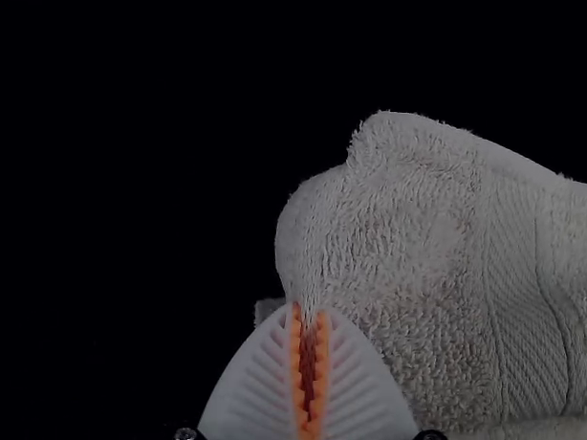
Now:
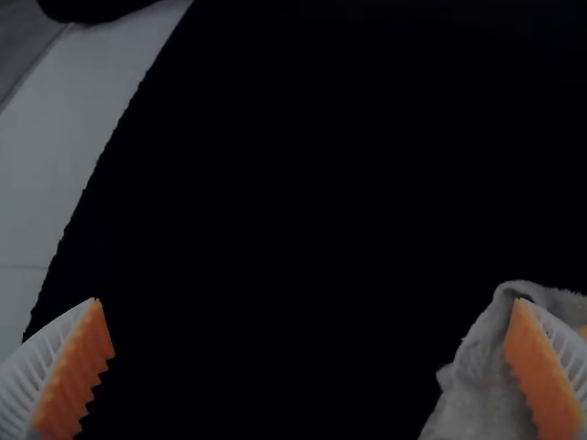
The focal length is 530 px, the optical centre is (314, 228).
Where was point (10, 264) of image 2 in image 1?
out of view
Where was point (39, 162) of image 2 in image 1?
out of view
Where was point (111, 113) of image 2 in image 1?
out of view
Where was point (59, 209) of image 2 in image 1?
out of view
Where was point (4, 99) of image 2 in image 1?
out of view
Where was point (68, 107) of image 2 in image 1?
out of view
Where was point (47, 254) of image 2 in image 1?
out of view
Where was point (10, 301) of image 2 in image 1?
out of view
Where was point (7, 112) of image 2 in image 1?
out of view
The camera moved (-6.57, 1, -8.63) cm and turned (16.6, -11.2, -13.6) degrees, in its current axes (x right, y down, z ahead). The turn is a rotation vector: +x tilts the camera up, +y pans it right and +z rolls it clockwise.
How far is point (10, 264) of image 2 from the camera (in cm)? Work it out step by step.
Match in image 1: out of view, so can't triangulate
Estimated depth ~ 35.8 cm
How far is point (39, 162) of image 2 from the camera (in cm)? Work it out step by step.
Match in image 1: out of view, so can't triangulate
Estimated depth ~ 44.4 cm
